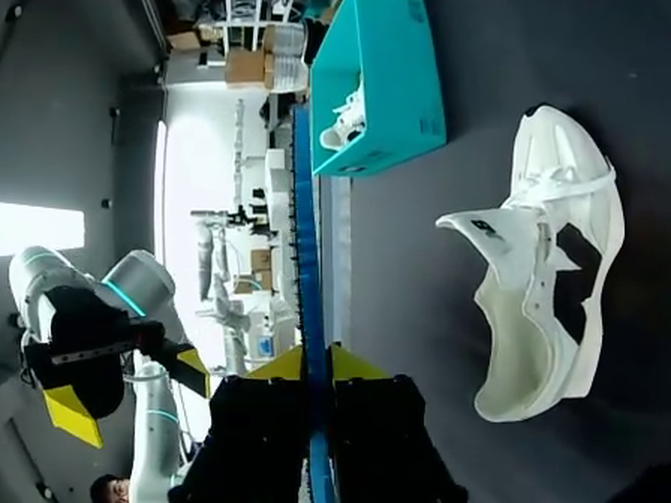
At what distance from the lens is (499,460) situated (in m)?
0.321

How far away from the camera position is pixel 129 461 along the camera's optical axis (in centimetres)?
339.9

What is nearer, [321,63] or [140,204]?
[321,63]

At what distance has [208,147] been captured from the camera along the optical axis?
173.02 inches

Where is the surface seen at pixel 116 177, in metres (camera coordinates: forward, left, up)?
(4.025, 3.483, 1.134)

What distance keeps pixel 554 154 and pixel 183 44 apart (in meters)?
5.297

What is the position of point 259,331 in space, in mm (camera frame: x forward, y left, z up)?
(4739, 1172, -1269)

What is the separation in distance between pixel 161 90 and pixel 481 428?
560.3 cm

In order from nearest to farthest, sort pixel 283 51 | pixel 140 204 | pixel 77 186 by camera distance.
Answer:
pixel 283 51 < pixel 77 186 < pixel 140 204

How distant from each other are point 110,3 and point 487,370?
445.2cm

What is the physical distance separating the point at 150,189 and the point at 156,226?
607mm

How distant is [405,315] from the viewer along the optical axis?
2.023 feet

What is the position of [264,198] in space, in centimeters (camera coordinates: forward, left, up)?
(406.5, 94.3, 70.3)

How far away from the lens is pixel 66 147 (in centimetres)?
259.1

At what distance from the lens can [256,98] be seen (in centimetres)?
432.3

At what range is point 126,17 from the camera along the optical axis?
96.17 inches

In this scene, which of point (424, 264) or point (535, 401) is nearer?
point (535, 401)

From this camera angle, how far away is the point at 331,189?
1186mm

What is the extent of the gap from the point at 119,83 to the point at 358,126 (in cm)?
531.1

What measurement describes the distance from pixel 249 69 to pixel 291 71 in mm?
378

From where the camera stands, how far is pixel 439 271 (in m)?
0.495

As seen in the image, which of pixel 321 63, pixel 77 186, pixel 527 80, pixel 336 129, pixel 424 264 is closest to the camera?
pixel 527 80
